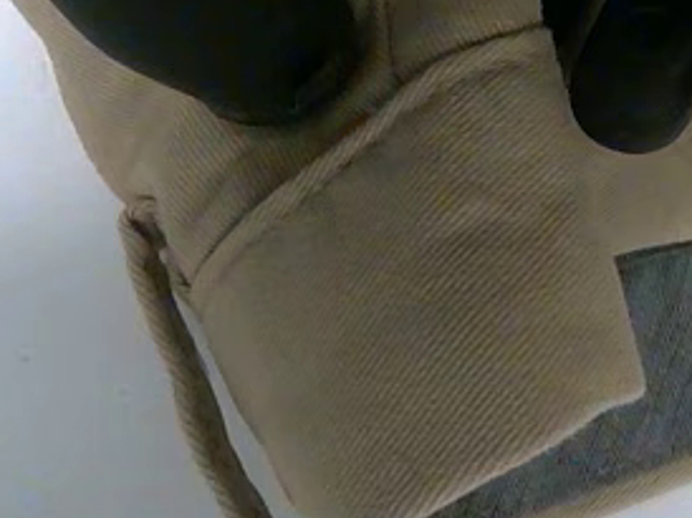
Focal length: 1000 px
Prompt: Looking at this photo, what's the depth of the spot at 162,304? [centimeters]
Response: 13.9 centimeters

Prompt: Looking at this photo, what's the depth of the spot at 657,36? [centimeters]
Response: 11.7 centimeters

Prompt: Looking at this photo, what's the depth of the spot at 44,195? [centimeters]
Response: 15.2 centimeters

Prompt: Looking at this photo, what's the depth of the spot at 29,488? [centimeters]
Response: 14.6 centimeters

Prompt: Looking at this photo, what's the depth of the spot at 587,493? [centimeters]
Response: 15.0 centimeters

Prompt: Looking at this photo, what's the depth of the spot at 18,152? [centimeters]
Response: 15.3 centimeters

